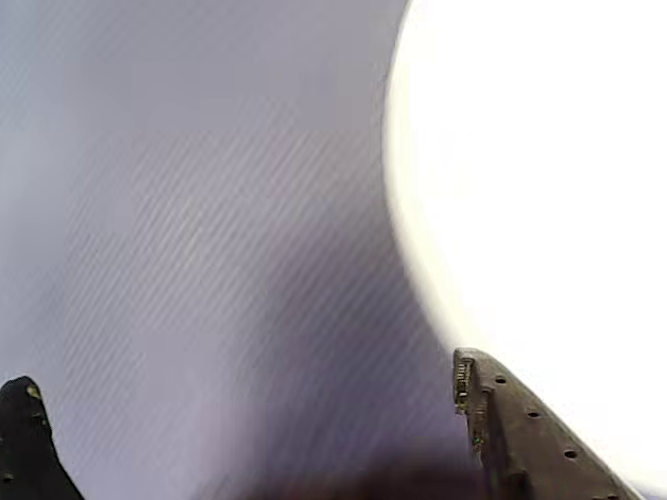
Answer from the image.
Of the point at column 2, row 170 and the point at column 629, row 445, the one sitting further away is the point at column 2, row 170.
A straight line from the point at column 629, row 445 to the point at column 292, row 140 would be 7.4 inches long.
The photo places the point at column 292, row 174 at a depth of 9.4 inches.
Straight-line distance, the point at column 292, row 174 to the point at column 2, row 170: 7.5 inches.
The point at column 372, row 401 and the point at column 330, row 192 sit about 3.5 inches from each other.
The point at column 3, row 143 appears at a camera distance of 11.3 inches.
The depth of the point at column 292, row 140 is 9.4 inches.
